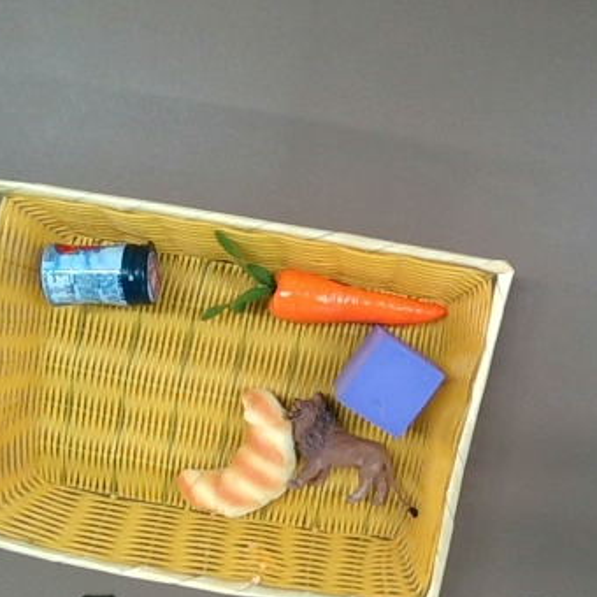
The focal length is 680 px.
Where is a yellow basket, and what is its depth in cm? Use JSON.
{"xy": [93, 401], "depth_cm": 57.6}
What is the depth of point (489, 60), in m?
0.541
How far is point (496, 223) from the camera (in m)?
0.563
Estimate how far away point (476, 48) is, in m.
0.539
